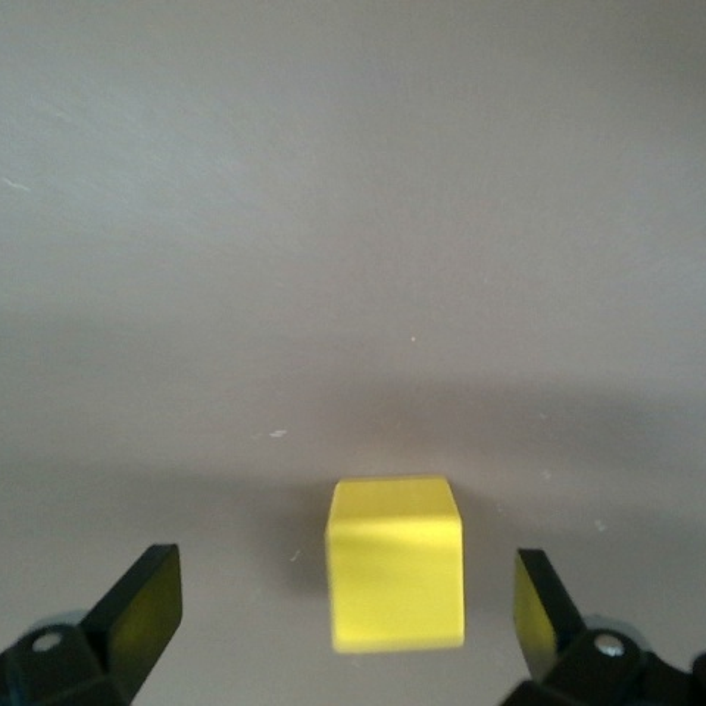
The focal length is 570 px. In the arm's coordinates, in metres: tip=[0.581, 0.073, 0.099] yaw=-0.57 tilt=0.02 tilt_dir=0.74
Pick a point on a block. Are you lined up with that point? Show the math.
Block: pixel (394, 528)
Spot straight below the gripper: (363, 466)
Error right in the picture ≈ 0.013 m
Error up in the picture ≈ -0.009 m
Picture right, in the arm's axes = (cos(yaw), sin(yaw)) = (cos(-0.57), sin(-0.57)) = (0.842, -0.540)
Picture up, in the arm's axes = (-sin(yaw), cos(yaw)) = (0.540, 0.842)
Move = error right * picture right + error up * picture up = 0.013 * (0.842, -0.540) + (-0.009) * (0.540, 0.842) = (0.006, -0.015) m
Goal = tip + move = (0.581, 0.073) + (0.006, -0.015) = (0.587, 0.058) m
Length of the move = sqrt(0.006^2 + (-0.015)^2) = 0.016 m
Lined up (within 0.02 m)? 0.016 < 0.02, so yes
